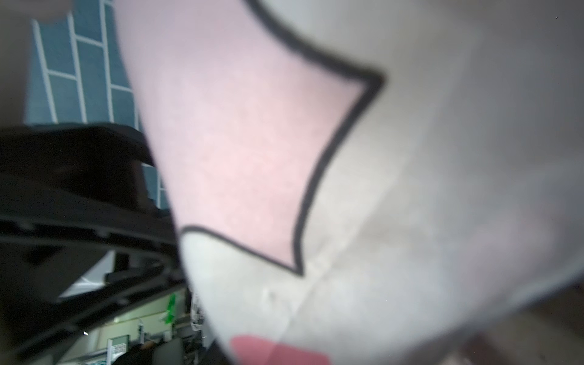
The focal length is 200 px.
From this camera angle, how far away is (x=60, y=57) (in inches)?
13.60

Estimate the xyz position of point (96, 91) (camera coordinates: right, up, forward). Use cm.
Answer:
(-37.0, 16.9, 38.6)

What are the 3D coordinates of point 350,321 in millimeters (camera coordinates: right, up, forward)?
(21, -45, 73)

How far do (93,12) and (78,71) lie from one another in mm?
97

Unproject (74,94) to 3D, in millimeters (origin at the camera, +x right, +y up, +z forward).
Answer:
(-400, 159, 375)

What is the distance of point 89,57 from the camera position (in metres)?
0.36

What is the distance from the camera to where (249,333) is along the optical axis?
0.07 meters

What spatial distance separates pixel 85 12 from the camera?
0.34 meters

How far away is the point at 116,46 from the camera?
37.1 cm

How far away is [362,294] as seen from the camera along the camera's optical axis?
0.07 meters

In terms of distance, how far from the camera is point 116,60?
37.8 centimetres

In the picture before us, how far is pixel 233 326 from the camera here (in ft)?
0.24

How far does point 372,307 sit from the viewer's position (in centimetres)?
7.3
